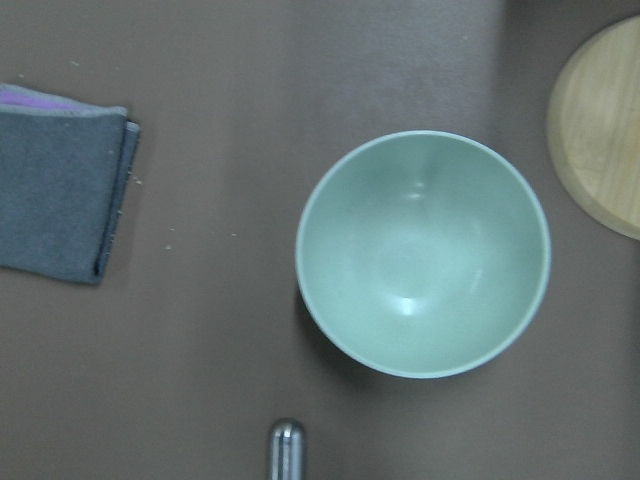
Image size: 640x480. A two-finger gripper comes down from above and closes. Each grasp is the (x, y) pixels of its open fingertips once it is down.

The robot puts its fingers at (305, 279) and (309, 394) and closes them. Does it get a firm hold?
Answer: No

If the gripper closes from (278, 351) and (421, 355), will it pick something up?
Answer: No

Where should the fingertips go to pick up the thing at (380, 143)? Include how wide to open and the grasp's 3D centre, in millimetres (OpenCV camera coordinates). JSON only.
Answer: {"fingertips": [[276, 262], [422, 246]], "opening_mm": 89, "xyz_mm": [17, 10, 283]}

